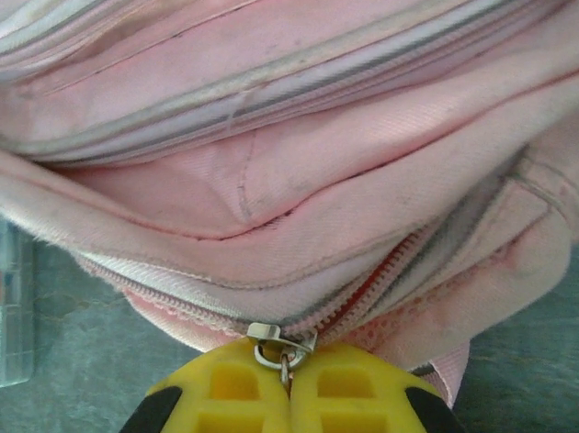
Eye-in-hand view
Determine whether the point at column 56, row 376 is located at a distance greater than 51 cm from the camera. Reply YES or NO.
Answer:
NO
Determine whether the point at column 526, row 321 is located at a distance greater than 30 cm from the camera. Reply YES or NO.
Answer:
NO
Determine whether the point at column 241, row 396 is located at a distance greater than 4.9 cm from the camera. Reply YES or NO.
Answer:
YES
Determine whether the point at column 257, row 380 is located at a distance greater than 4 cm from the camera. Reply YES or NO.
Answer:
YES
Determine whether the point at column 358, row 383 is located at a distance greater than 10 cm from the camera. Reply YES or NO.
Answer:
NO
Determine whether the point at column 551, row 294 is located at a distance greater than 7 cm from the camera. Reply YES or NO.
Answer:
YES
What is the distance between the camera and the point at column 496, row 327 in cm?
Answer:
13.2
